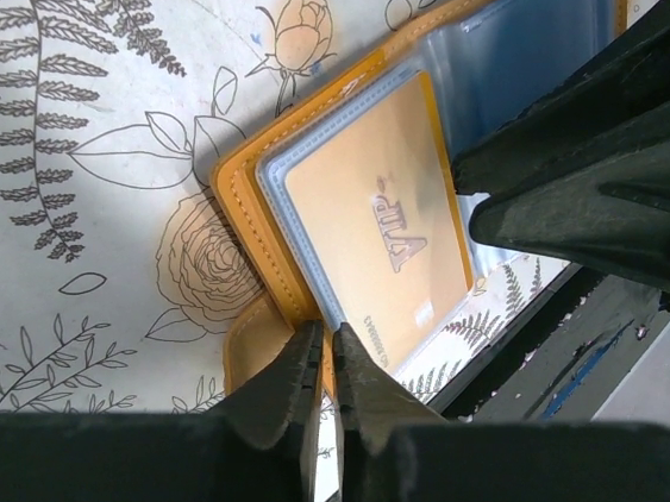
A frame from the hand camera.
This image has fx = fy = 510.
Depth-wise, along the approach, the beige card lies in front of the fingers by 2.4 cm.
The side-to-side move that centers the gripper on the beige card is 1.8 cm to the right.
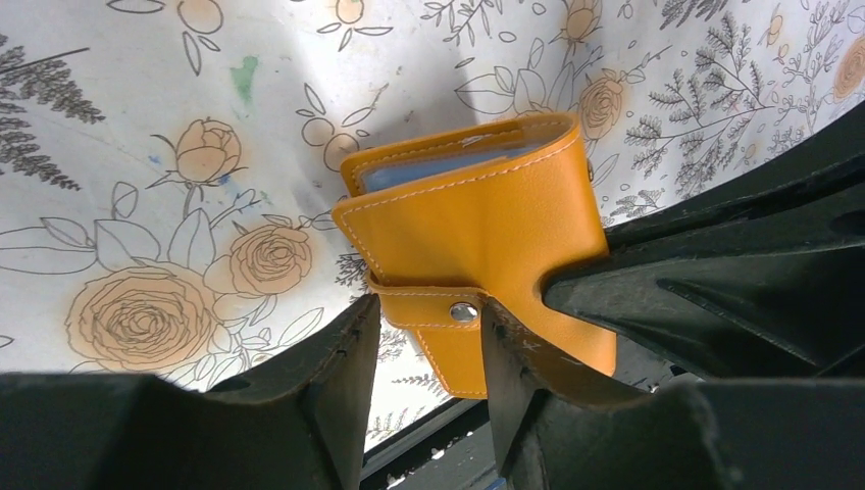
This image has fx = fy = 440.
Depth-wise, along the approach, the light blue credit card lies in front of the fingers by 2.0 cm.
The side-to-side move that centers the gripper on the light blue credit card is 0.3 cm to the right.
